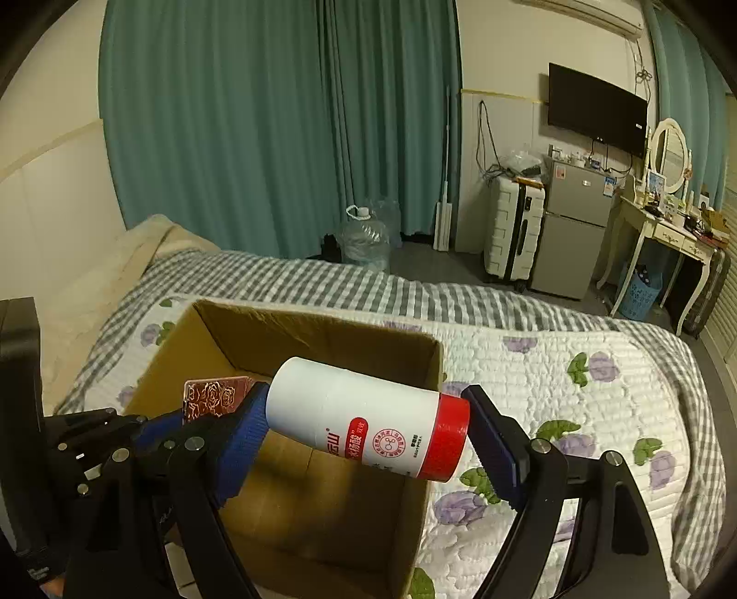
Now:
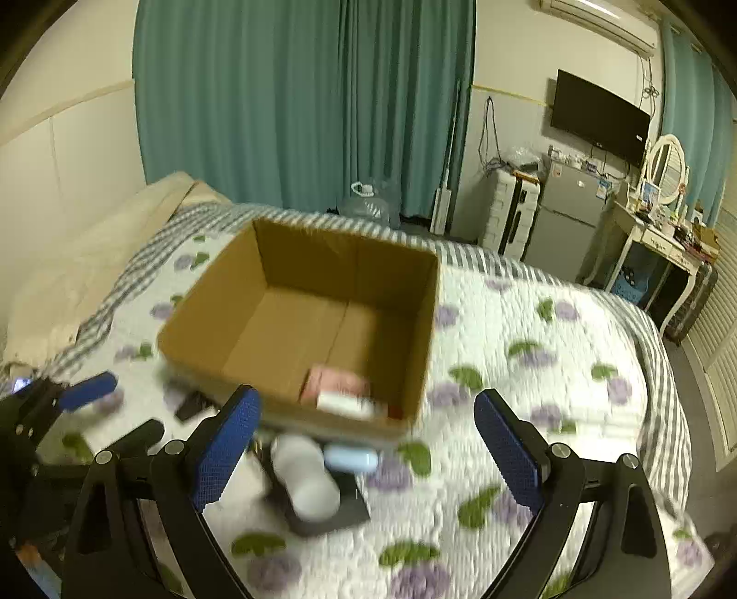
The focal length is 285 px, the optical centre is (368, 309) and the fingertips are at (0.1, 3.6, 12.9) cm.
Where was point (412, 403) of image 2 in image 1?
[402, 572]
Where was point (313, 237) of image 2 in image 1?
[266, 322]
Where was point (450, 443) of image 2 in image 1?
[459, 574]
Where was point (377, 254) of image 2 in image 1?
[355, 338]
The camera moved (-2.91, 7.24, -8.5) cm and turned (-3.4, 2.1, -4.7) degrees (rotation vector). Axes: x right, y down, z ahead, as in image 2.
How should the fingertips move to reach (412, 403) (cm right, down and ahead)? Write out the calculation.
In image 1: (402, 572)
Lens distortion: too large to triangulate
Depth by eye ≈ 21.4 cm
Right of the camera ≈ 3.5 cm
Down from the camera ≈ 7.4 cm
From the fingertips = (right, down, depth) − fingertips = (3.5, 7.4, 21.4) − (0.1, 3.6, 12.9) = (3.4, 3.8, 8.5) cm
Would the fingertips close on that exact spot? no
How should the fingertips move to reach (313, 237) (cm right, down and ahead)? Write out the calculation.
In image 1: (266, 322)
Lens distortion: small
Without the rotation = (266, 322) rotated by (3.4, -2.1, 4.7) degrees = (254, 296)
Disparity in x = 254 − 313 = -59 px
Pixels from centre = 254 − 368 = -114 px
Depth = (focal length × move right − pixels from centre × move ahead) / disparity = (285 × (-2.91) − (-114) × (-8.5)) / (-59) = (-829.35 − 969) / (-59) = -1798.35 / (-59) = 30.5 cm
Right of the camera ≈ -6.1 cm
Down from the camera ≈ -8.1 cm
From the fingertips = (right, down, depth) − fingertips = (-6.1, -8.1, 30.5) − (0.1, 3.6, 12.9) = (-6.2, -11.7, 17.6) cm
Would the fingertips close on that exact spot? no
